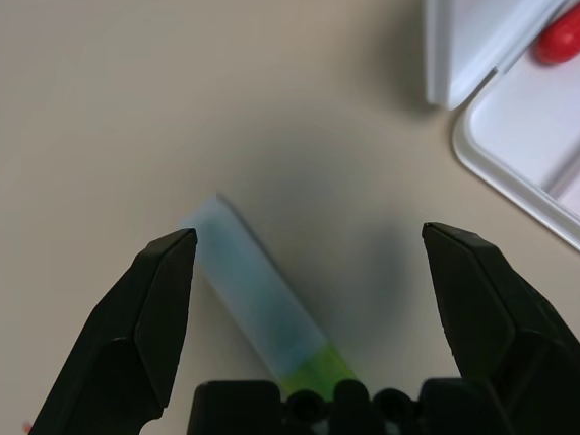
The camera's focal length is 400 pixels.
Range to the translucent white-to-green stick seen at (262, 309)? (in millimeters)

160

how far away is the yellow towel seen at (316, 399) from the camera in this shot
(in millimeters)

not in the image

